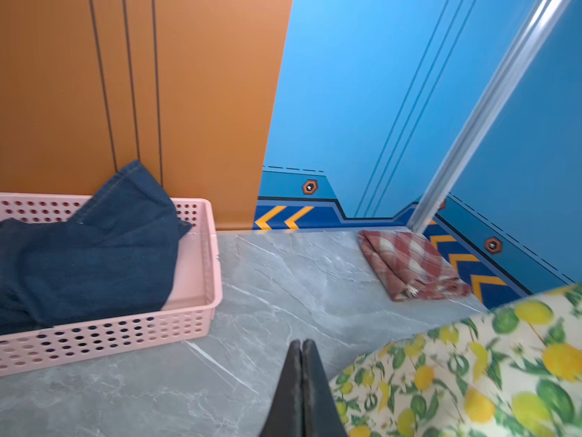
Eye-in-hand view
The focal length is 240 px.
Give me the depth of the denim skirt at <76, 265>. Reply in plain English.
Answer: About 37.3 cm from the camera.
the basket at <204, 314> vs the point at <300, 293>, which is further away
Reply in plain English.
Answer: Farther: the point at <300, 293>
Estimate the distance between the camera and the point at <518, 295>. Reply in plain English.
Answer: The point at <518, 295> sits about 60.0 cm away.
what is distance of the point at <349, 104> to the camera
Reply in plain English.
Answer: The depth is 53.9 cm.
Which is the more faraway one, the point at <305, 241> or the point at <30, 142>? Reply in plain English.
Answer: The point at <305, 241>, by depth.
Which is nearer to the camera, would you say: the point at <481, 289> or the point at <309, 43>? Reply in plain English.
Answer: The point at <309, 43> is closer.
